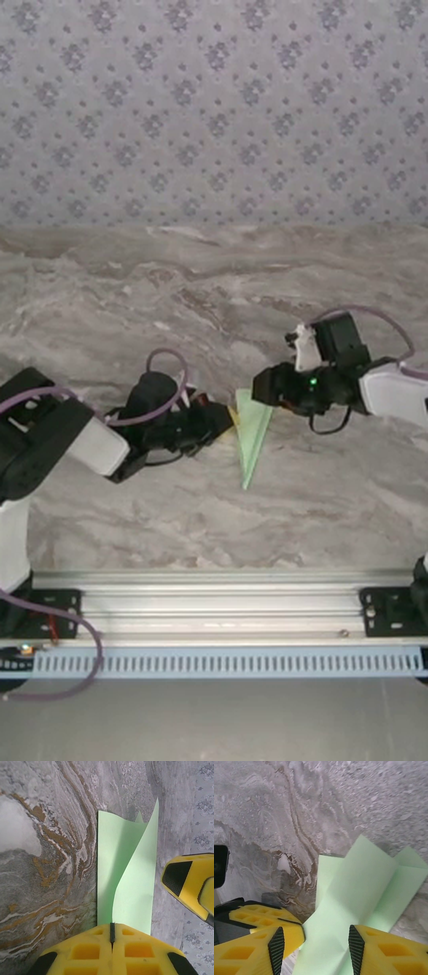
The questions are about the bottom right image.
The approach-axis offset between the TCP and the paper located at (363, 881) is 2.3 cm.
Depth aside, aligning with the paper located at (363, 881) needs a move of 2.9 cm to the right and 1.9 cm up.
